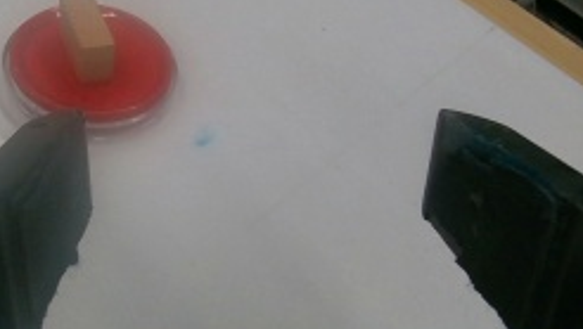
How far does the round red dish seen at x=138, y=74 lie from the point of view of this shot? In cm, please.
23.3
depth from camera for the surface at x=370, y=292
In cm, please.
22.8
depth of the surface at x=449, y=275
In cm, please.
24.9
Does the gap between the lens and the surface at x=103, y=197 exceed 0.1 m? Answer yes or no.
yes
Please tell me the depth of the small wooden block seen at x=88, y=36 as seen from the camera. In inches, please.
8.1
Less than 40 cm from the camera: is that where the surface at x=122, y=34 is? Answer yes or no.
yes
